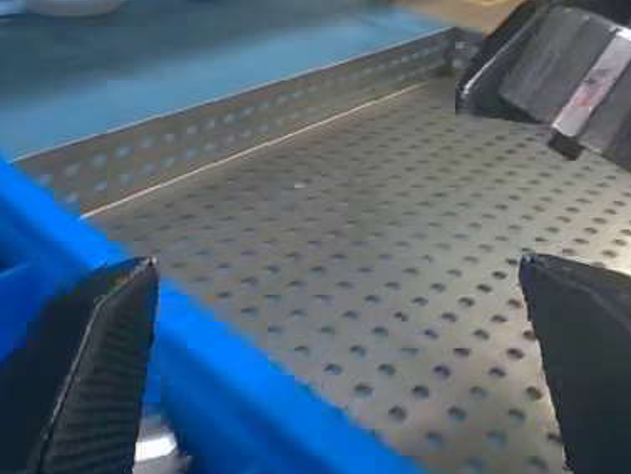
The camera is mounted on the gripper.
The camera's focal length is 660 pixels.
How much distance lies between the spot at (327, 432) and the spot at (101, 215), point to point?
[1] 21.7 centimeters [2] 35.0 centimeters
-> [1] 21.7 centimeters
Give the depth of the spot at (94, 419) relative to the camera.
[1] 3.4 centimeters [2] 0.7 centimeters [3] 7.3 centimeters [4] 1.6 centimeters
-> [3] 7.3 centimeters
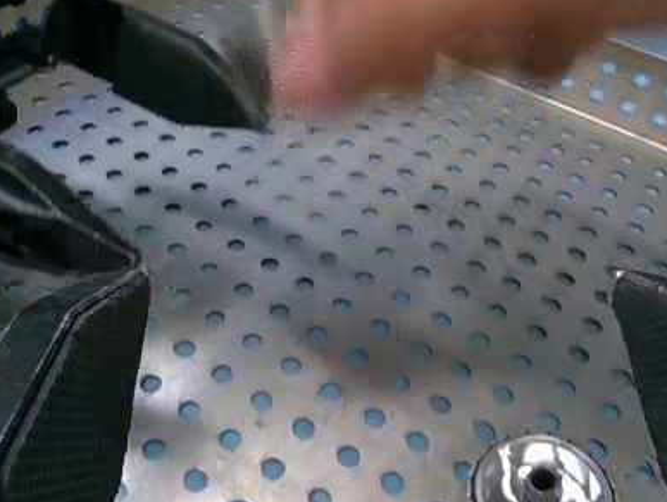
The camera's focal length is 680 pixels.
How much distance lies between the spot at (426, 313) and the spot at (467, 254), point to point?
[1] 3.4 centimeters [2] 6.1 centimeters
-> [1] 3.4 centimeters
Give the depth of the spot at (199, 62) relative to the camera.
[1] 35.3 centimeters [2] 18.7 centimeters
-> [2] 18.7 centimeters
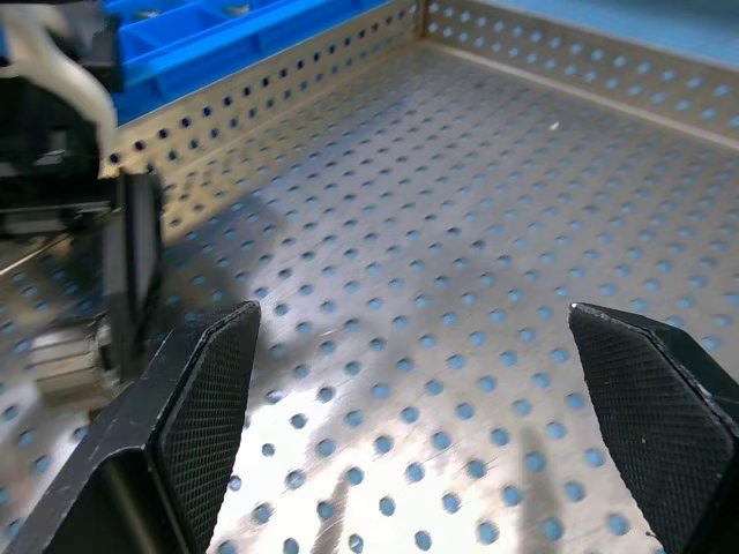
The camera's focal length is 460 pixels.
How much distance lies between the spot at (629, 435) and the spot at (298, 118), point to point?
[1] 54.9 centimeters [2] 29.2 centimeters
-> [2] 29.2 centimeters
Give the depth of the spot at (226, 427) relative to the camera.
[1] 12.8 centimeters [2] 7.9 centimeters [3] 20.7 centimeters [4] 4.9 centimeters
-> [2] 7.9 centimeters
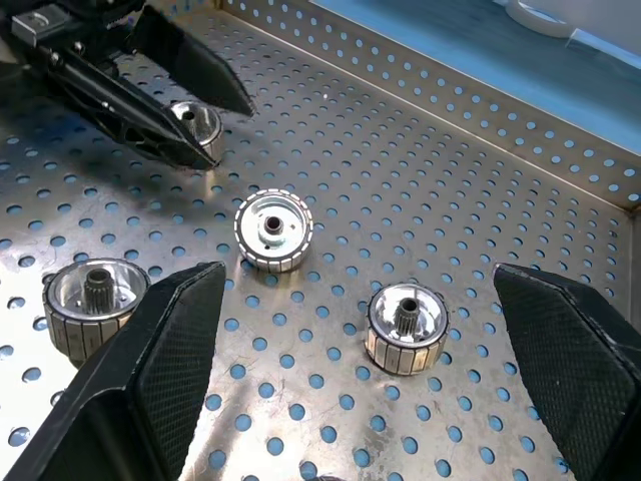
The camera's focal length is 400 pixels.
How much distance lies between the spot at (570, 124) and the spot at (218, 130), point to point?
[1] 261.6 centimeters [2] 119.3 centimeters [3] 54.4 centimeters [4] 24.8 centimeters
-> [4] 24.8 centimeters
Give the depth of the spot at (553, 358) relative to the camera.
[1] 4.3 centimeters [2] 7.6 centimeters [3] 2.4 centimeters [4] 1.4 centimeters
-> [2] 7.6 centimeters
